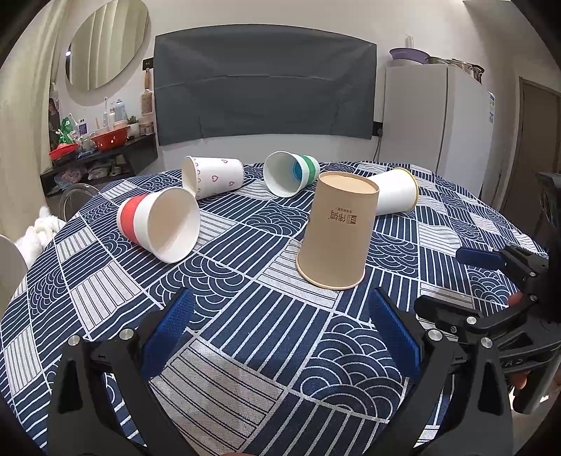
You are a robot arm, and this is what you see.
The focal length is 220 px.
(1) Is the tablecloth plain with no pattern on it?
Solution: No, it's patterned.
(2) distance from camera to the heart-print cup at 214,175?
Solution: ~307 millimetres.
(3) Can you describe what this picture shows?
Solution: Black grippers with blue pads reach over a table with a navy and white patterned cloth, where several paper cups are scattered, in a room with a round mirror and a cluttered shelf behind.
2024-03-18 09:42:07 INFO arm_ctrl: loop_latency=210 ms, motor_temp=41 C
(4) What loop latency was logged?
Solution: 210 ms
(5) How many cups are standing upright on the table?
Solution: There is one cup standing upright.
